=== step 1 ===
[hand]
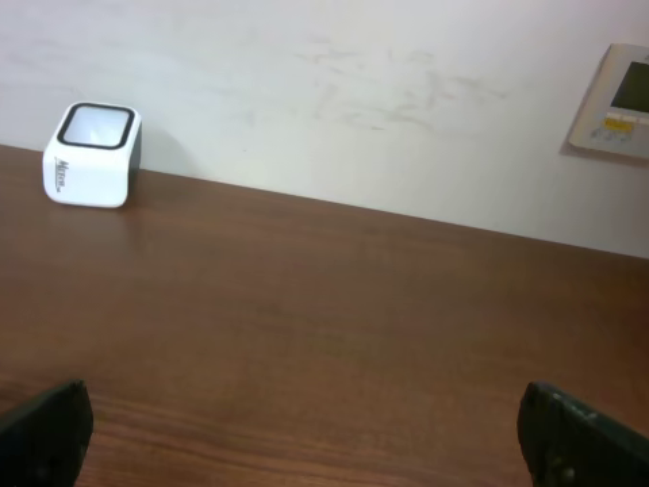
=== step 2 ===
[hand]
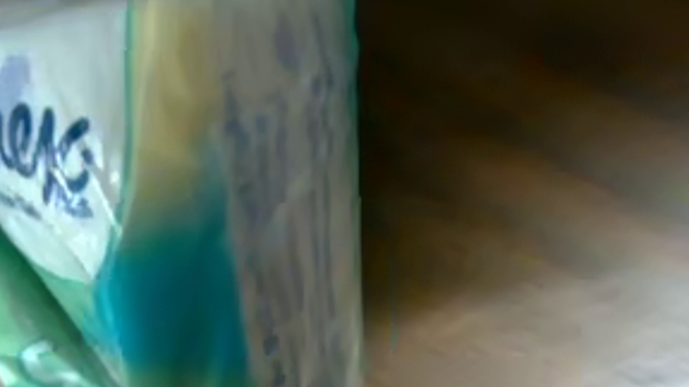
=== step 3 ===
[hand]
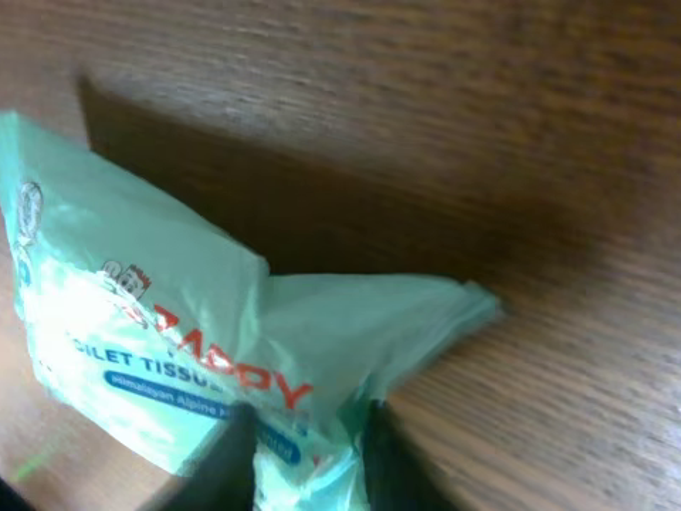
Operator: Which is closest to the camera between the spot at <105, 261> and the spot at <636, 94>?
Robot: Pretty sure it's the spot at <636, 94>.
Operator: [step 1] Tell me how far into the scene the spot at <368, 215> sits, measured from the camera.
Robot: Close to 0.613 meters.
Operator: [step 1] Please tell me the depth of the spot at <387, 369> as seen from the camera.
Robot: The camera is 0.356 meters from the spot at <387, 369>.
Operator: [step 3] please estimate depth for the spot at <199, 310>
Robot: 0.089 meters.
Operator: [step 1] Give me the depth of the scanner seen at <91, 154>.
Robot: About 0.469 meters from the camera.
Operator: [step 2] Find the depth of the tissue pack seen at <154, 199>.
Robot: The camera is 0.056 meters from the tissue pack seen at <154, 199>.
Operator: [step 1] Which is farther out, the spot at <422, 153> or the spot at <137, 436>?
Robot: The spot at <422, 153> is further away.
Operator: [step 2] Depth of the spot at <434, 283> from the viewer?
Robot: The camera is 0.094 meters from the spot at <434, 283>.
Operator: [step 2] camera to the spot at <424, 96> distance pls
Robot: 0.084 meters, roughly.
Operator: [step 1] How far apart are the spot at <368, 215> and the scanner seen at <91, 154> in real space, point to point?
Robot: I get 0.353 meters.
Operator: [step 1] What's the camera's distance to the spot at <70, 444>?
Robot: I'd say 0.085 meters.
